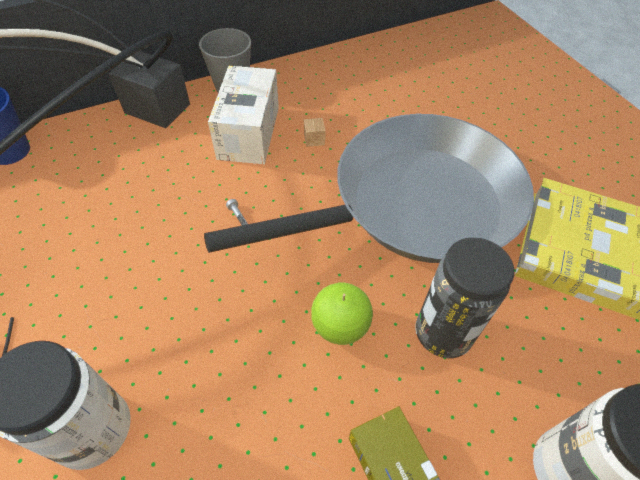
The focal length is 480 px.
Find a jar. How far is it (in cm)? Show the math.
Location: (464, 296)
Edge pixels: (433, 278), (491, 317)
Size in the image = √((491 − 433)² + (317 − 278)²) = 70 px
Physical size ≈ 6.0 cm
Distance from the camera = focal length × physical size / size in the image = 480 × 6.0 / 70 = 41.1 cm
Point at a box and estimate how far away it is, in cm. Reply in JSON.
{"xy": [244, 115], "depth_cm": 61.9}
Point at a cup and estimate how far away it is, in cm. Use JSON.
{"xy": [225, 47], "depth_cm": 73.9}
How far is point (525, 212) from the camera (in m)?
0.57
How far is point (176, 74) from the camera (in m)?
0.68
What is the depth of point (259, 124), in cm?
60.9
